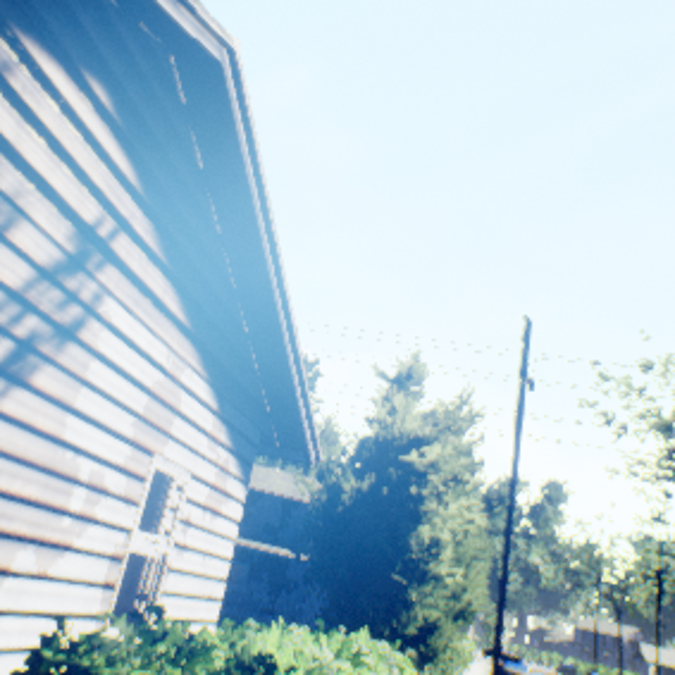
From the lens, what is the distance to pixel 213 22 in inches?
222

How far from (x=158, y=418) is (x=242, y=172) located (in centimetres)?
244

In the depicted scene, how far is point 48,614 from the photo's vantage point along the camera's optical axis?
231 inches

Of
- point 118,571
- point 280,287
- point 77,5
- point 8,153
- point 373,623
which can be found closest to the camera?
point 8,153

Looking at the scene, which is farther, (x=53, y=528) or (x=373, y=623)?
(x=373, y=623)

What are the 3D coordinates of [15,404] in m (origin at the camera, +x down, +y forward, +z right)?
(0.42, 5.02, -2.14)

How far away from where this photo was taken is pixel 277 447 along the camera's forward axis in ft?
37.3

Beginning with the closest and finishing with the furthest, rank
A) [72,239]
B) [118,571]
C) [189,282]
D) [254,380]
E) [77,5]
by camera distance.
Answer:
1. [77,5]
2. [72,239]
3. [118,571]
4. [189,282]
5. [254,380]

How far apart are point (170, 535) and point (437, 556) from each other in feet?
25.0

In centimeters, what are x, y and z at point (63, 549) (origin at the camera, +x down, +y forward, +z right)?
(157, 592, -210)

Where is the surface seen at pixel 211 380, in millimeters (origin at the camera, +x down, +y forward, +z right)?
(418, 8349, -1398)

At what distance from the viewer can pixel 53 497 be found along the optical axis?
566 cm

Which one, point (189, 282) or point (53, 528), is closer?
point (53, 528)

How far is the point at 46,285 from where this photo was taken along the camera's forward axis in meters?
5.12

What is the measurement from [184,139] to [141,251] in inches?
47.9

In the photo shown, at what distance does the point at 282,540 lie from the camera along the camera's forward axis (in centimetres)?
5141

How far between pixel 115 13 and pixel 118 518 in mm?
4192

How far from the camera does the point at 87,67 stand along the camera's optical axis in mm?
5133

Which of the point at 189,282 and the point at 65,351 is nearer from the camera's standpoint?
the point at 65,351

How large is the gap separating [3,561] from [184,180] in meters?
3.54

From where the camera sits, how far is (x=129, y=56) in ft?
18.6

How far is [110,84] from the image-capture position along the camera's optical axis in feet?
17.9

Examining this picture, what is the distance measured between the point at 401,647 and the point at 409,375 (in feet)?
204
